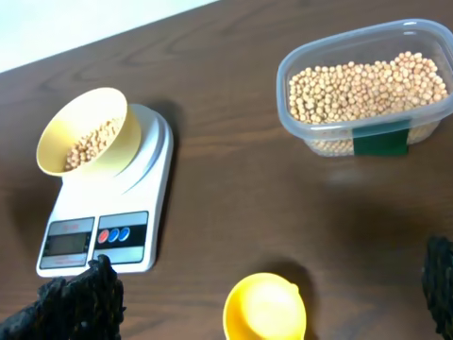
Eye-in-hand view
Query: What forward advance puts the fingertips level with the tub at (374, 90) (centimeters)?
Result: 22.8 centimeters or so.
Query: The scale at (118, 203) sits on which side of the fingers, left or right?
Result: Easy: left.
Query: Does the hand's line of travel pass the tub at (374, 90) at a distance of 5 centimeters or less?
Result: Nope.
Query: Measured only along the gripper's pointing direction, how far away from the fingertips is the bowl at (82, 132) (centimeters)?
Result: 29.7 centimeters along the approach axis.
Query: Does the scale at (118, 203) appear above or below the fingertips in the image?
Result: The scale at (118, 203) appears above the fingertips in the image.
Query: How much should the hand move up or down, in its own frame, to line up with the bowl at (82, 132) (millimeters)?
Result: The gripper should go 48 millimeters down.
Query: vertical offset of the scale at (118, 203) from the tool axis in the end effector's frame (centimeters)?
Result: Move the gripper 11.0 centimeters down.
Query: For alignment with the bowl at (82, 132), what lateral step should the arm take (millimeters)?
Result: Something like 228 millimeters left.
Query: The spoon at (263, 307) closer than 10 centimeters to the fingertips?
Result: Nope.
